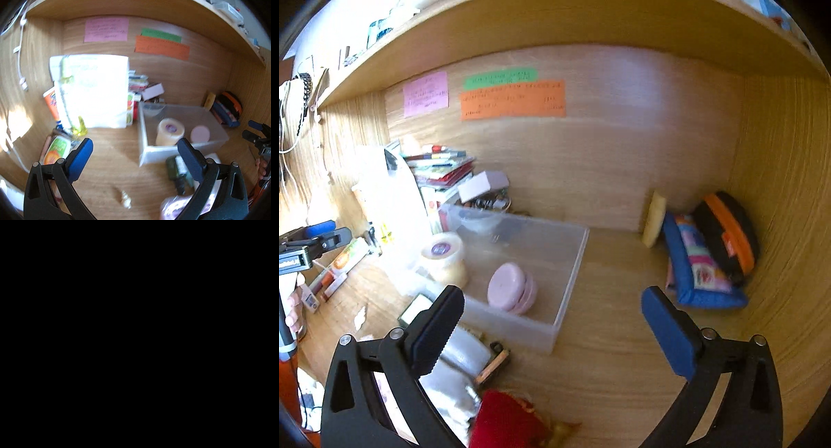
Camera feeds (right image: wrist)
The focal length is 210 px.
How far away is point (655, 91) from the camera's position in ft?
0.844

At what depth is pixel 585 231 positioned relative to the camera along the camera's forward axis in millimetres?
282

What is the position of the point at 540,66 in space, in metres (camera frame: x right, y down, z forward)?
(-0.021, -0.268, 0.276)

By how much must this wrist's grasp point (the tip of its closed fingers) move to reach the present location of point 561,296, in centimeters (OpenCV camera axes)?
(1.0, 5.5, 15.0)

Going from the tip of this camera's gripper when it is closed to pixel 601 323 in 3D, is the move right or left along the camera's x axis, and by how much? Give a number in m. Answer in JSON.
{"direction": "right", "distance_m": 0.059}

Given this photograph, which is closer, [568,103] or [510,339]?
[510,339]

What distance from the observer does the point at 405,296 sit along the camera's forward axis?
0.860 feet

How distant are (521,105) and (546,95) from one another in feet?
0.156

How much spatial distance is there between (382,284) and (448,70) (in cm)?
42.2

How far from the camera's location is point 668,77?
0.775ft

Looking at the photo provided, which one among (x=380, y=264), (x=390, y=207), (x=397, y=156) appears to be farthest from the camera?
(x=390, y=207)

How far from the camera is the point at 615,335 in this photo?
227 mm

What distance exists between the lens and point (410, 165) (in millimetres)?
342

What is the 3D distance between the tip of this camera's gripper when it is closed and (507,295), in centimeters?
10.7

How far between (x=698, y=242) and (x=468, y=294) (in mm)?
346

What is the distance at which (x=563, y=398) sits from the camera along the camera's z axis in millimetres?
165

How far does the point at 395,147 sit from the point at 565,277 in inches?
19.57

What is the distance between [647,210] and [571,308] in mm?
236

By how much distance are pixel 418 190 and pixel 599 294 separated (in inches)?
13.29

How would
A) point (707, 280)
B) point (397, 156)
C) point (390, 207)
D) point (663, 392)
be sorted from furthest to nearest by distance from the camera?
point (390, 207)
point (397, 156)
point (707, 280)
point (663, 392)

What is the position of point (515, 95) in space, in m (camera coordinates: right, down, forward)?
(-0.064, -0.232, 0.314)

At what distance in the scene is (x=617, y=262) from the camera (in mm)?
335

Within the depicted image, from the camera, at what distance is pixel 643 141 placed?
0.310 m

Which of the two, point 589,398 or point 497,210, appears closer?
point 589,398

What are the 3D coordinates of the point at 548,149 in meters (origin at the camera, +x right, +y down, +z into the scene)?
(-0.007, -0.141, 0.360)

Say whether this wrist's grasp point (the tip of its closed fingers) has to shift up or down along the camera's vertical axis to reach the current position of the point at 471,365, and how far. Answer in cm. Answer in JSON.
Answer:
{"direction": "down", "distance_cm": 8.8}

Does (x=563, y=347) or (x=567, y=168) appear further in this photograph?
(x=567, y=168)
